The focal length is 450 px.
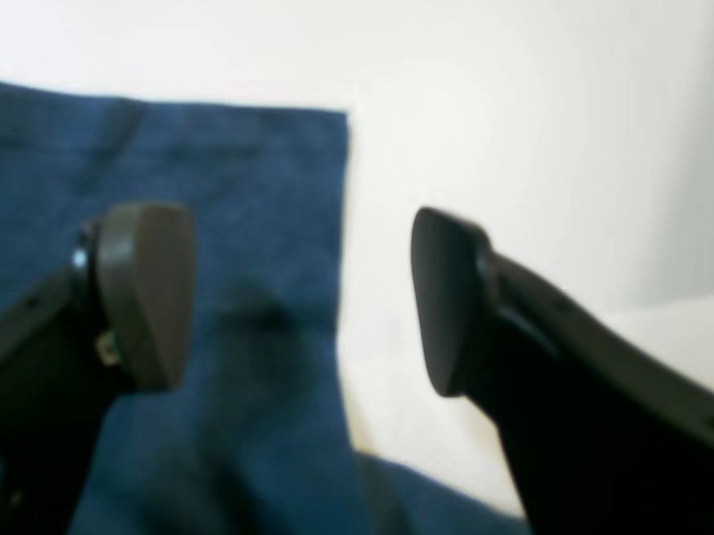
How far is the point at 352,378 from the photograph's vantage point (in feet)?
0.50

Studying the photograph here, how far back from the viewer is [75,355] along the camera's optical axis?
72mm

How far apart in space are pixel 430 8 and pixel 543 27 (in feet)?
0.15

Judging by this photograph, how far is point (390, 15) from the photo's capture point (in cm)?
15.9

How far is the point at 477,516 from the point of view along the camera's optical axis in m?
0.16

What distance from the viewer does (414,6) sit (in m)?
0.16

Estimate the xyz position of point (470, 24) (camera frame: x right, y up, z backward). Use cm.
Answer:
(4.0, 8.8, -16.9)

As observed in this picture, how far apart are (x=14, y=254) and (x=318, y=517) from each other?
0.412 feet

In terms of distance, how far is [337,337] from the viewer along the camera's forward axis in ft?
0.50

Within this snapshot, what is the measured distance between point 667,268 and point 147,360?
7.63 inches

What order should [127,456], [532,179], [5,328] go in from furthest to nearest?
[532,179], [127,456], [5,328]

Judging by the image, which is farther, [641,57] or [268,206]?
[641,57]

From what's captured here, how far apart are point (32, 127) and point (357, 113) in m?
0.10

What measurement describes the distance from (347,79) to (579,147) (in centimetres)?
9.2

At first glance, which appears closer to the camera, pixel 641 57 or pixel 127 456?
pixel 127 456

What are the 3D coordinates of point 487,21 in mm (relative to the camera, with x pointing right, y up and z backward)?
(46, 90, -171)

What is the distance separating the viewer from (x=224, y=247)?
14.2 centimetres

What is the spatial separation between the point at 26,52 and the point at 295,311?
0.377 ft

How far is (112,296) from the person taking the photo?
7.1 centimetres

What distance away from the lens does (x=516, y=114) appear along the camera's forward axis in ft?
0.57

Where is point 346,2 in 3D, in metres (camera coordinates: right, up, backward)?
(-0.004, 0.091, -0.155)

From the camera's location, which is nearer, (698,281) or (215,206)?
(215,206)

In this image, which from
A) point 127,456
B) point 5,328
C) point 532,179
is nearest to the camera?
point 5,328
